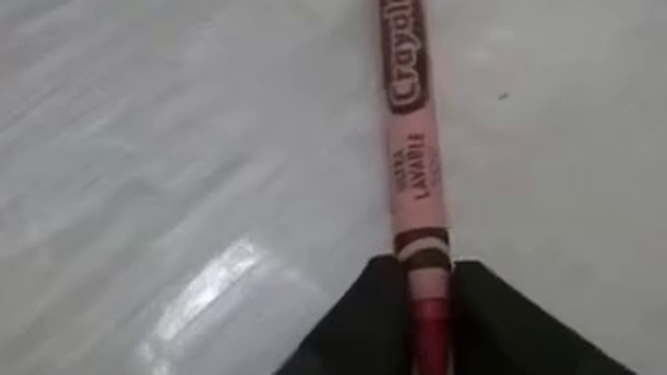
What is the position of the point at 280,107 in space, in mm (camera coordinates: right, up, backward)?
(-9, 13, -117)

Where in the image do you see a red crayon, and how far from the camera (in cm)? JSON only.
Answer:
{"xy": [404, 83], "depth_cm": 11.3}

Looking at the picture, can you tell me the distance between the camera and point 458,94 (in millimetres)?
116

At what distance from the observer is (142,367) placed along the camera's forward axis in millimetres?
101

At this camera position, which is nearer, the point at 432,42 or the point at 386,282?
the point at 386,282

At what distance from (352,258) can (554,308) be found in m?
0.03

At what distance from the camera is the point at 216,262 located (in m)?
0.11

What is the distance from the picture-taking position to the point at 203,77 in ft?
0.39

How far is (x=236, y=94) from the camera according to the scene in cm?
11.7

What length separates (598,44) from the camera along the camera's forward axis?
12.0cm

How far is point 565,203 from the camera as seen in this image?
11.0 centimetres

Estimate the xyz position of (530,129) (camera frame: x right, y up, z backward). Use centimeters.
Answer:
(3.2, 0.9, -11.4)

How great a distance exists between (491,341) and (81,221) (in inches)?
2.53

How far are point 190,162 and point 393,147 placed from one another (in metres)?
0.03

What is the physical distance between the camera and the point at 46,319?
0.10 m

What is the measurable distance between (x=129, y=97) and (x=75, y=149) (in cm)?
1.2

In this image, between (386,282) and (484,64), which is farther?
(484,64)
